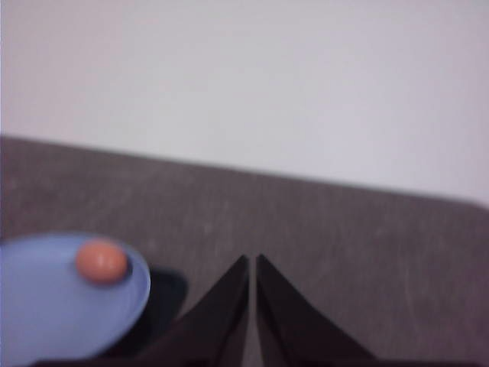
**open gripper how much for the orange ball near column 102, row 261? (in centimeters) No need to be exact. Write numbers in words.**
Five centimetres.

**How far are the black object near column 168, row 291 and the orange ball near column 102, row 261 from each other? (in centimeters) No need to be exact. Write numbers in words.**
Eight centimetres.

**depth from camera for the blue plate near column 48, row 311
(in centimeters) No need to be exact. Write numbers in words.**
Thirty-three centimetres.

